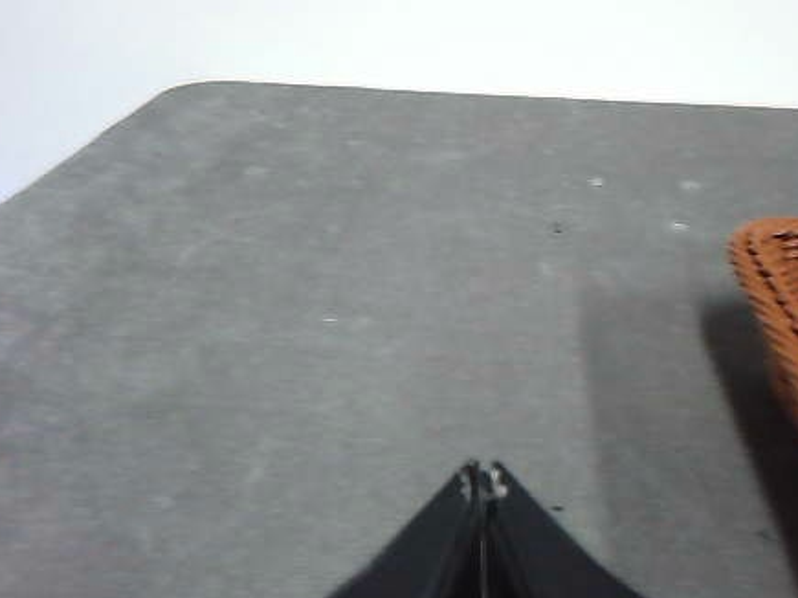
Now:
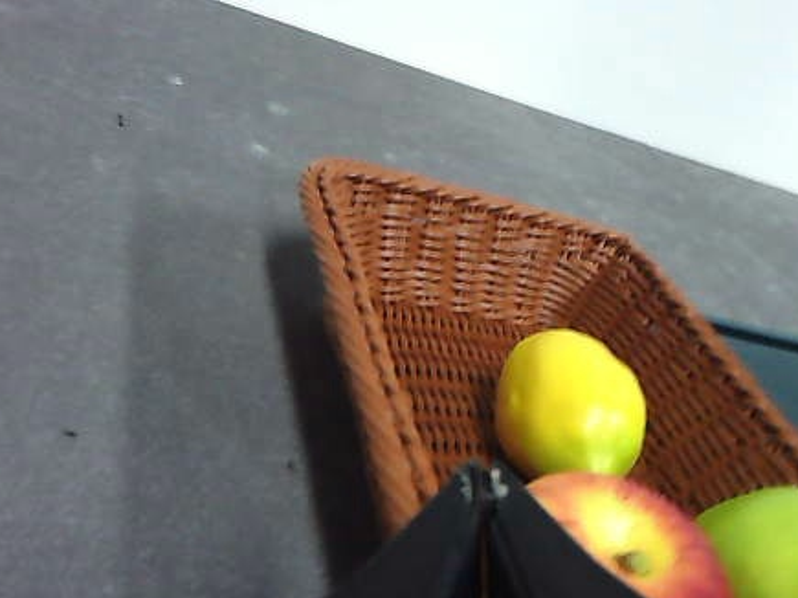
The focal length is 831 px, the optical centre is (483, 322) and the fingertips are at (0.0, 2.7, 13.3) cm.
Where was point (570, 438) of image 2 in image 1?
out of view
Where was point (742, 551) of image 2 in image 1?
out of view
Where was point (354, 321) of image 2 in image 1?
out of view
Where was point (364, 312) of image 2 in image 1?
out of view
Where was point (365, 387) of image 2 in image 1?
out of view
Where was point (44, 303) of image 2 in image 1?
[521, 395]
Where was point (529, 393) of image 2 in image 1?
out of view
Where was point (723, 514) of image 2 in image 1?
out of view
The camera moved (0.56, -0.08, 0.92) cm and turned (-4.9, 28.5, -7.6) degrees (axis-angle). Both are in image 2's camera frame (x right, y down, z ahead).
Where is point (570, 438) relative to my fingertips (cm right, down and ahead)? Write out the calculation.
In image 1: out of view, so can't triangulate
Depth ≈ 29.6 cm
Right of the camera = (x - centre x) × depth / focal length = (570 - 483) × 29.6 / 831 = 3.1 cm
Down from the camera = (y - centre y) × depth / focal length = (438 - 322) × 29.6 / 831 = 4.1 cm
From the fingertips = (right, down, depth) - fingertips = (3.1, 4.1, 29.6) - (0.0, 2.7, 13.3) = (3.1, 1.4, 16.3) cm
Between the fingers? no
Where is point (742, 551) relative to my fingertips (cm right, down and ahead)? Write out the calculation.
In image 1: out of view, so can't triangulate
Depth ≈ 25.7 cm
Right of the camera = (x - centre x) × depth / focal length = (742 - 483) × 25.7 / 831 = 8.0 cm
Down from the camera = (y - centre y) × depth / focal length = (551 - 322) × 25.7 / 831 = 7.1 cm
From the fingertips = (right, down, depth) - fingertips = (8.0, 7.1, 25.7) - (0.0, 2.7, 13.3) = (8.0, 4.4, 12.4) cm
Between the fingers? no
